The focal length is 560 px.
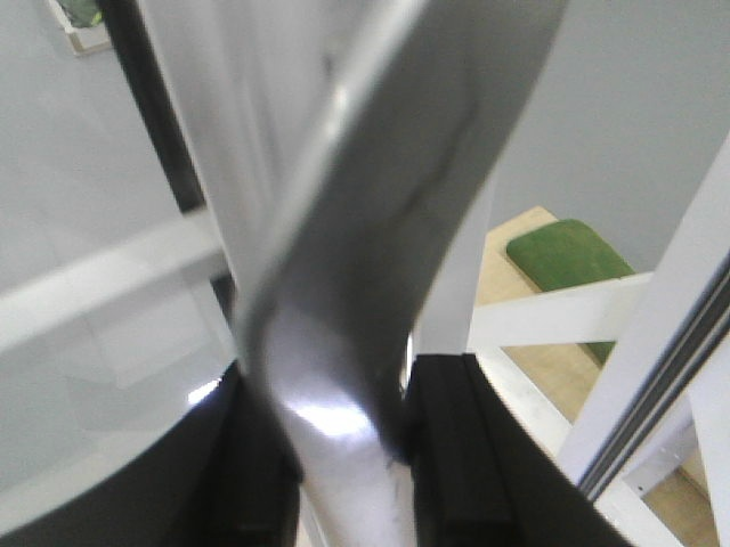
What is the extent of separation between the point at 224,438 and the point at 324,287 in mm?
31

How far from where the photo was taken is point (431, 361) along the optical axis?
0.339ft

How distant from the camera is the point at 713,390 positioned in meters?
0.541

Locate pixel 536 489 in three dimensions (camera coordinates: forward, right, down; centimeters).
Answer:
(7.6, 2.4, 3.2)

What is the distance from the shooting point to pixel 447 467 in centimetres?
8.0

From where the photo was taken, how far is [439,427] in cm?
8.8

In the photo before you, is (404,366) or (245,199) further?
(245,199)

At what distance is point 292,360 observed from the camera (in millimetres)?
78

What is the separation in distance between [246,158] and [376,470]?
0.375 feet

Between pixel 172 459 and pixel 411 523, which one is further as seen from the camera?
pixel 411 523

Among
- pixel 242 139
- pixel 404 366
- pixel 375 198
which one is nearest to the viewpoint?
pixel 375 198

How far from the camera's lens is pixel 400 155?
0.227ft

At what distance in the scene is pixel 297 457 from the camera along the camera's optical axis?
0.092m

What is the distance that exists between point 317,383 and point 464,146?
4.0 centimetres

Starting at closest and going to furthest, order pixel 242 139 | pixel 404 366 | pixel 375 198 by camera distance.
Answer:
1. pixel 375 198
2. pixel 404 366
3. pixel 242 139

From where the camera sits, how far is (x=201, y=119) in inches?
6.77

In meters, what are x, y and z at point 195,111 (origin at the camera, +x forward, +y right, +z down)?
(0.170, -0.049, -0.042)

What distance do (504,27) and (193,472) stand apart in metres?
0.073

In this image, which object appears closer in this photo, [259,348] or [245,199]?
[259,348]

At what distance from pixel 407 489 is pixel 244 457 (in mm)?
40

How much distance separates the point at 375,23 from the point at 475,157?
0.281 ft

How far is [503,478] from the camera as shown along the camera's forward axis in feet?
0.258

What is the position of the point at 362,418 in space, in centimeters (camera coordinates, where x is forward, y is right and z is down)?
(9.0, 0.1, 2.7)
